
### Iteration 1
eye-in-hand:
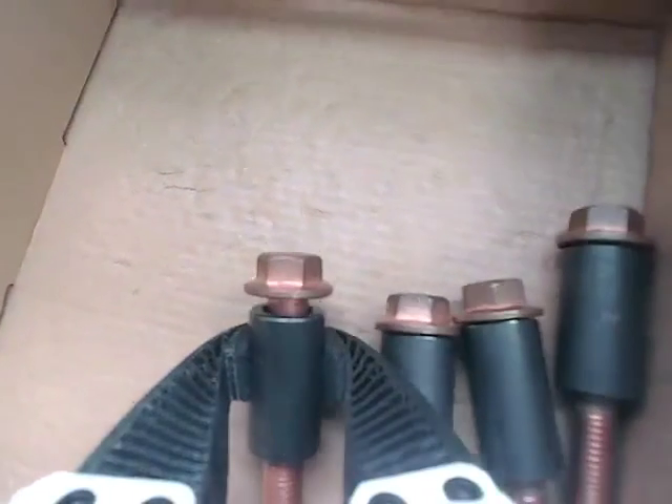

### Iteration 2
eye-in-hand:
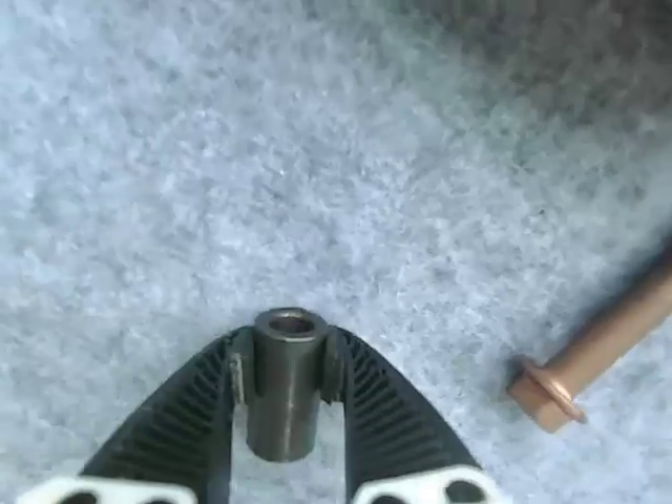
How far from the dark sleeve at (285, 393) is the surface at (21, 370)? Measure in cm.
9.2 cm
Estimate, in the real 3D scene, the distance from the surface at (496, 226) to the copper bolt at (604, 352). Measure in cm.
4.6 cm
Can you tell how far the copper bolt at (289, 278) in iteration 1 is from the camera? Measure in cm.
11.3 cm
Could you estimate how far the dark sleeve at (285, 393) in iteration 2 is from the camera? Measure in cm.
11.8 cm
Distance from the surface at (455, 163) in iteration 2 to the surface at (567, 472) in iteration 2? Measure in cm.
11.0 cm
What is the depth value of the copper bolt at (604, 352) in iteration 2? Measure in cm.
13.4 cm
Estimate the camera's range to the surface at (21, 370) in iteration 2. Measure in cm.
15.1 cm
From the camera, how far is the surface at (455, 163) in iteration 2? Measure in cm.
12.8 cm
